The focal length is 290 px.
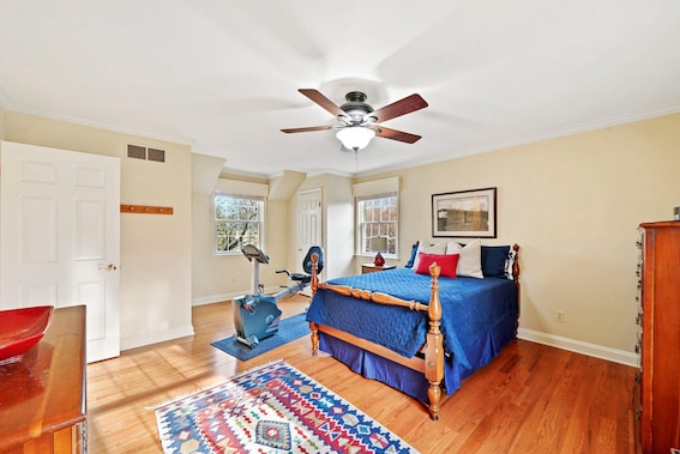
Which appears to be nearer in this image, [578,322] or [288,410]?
[288,410]

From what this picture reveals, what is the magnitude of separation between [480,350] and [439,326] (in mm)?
900

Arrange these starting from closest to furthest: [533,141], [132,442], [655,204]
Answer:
[132,442] < [655,204] < [533,141]

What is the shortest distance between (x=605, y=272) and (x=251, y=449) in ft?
11.4

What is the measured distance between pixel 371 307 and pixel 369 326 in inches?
6.2

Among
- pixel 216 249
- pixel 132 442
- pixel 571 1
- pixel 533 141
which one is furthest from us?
pixel 216 249

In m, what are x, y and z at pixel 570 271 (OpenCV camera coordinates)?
(2.47, 0.48, 3.04)

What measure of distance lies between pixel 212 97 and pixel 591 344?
4330 mm

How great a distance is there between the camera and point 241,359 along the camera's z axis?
2912 millimetres

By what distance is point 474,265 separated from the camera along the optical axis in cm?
335

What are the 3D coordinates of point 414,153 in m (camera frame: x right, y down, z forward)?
(1.06, -1.03, 4.09)

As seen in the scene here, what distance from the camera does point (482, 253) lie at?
3.50 metres

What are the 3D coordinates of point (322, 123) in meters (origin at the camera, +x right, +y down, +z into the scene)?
(-0.18, -1.07, 3.02)

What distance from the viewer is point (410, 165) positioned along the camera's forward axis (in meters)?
4.61

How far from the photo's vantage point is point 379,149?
12.7ft

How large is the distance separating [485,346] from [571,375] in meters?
0.74

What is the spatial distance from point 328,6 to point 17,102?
2977 mm

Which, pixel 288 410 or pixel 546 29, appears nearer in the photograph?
pixel 546 29

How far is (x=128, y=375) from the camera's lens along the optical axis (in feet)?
8.69

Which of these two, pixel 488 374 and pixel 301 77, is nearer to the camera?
pixel 301 77

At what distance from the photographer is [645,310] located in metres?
1.48

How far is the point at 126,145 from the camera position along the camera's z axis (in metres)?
3.23

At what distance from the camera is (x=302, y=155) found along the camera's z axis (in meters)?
4.25
